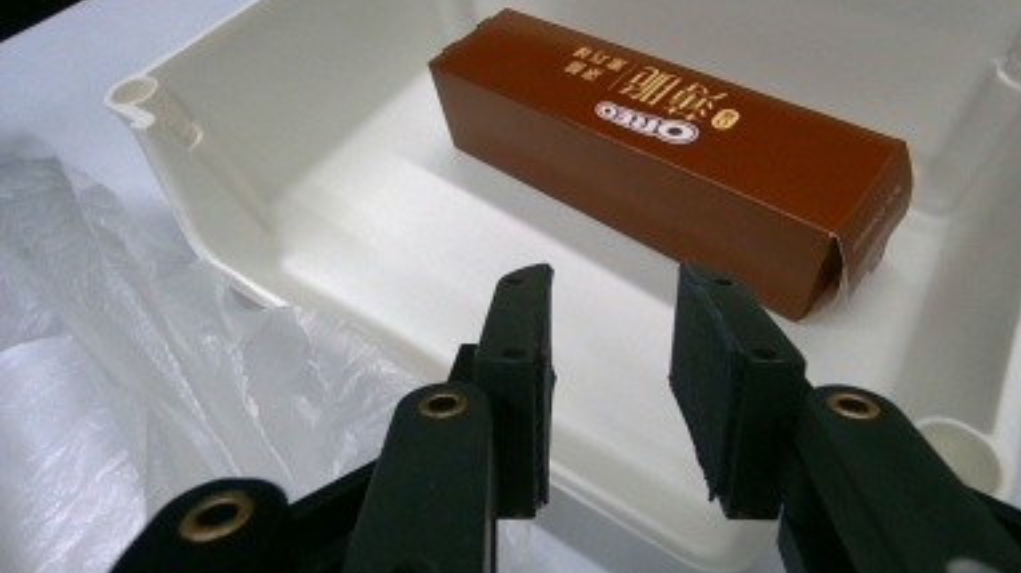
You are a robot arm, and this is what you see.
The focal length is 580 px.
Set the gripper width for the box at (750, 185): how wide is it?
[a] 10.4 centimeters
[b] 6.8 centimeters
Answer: b
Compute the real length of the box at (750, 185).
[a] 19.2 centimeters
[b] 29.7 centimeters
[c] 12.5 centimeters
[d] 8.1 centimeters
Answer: a
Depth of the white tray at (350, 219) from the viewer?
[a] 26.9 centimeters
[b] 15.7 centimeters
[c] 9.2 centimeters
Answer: a
